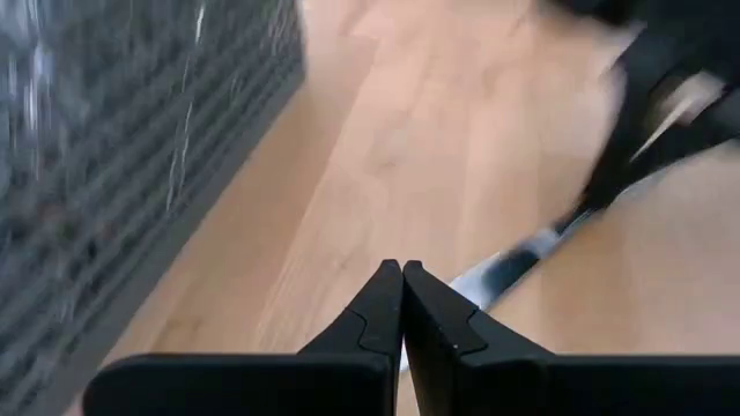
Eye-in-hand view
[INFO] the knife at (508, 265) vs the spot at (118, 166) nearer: The spot at (118, 166).
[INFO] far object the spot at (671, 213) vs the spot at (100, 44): The spot at (671, 213).
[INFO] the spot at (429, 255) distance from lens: 0.217 meters.
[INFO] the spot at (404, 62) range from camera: 0.339 meters.
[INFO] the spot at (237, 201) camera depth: 0.246 meters.
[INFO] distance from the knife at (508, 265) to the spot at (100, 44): 0.218 meters.
